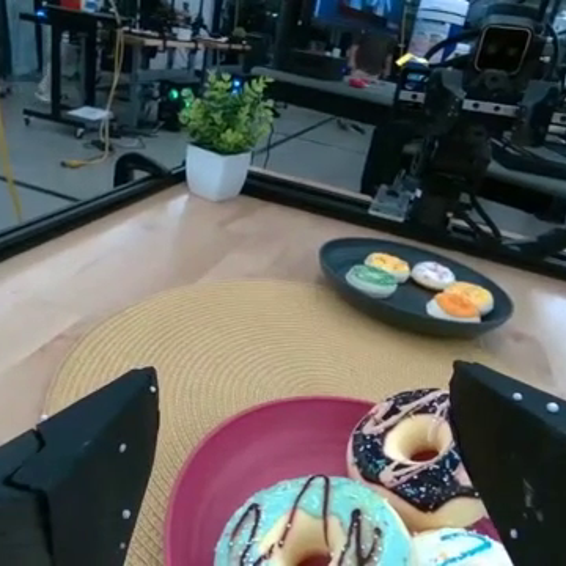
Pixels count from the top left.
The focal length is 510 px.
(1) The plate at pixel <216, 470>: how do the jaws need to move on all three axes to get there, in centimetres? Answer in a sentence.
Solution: Getting the fingertips onto the plate at pixel <216, 470> requires moving 3.0 cm left, 12.7 cm down and 12.3 cm forward.
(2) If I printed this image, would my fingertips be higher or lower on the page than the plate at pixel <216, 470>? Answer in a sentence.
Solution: In the image, the fingertips appear higher than the plate at pixel <216, 470>.
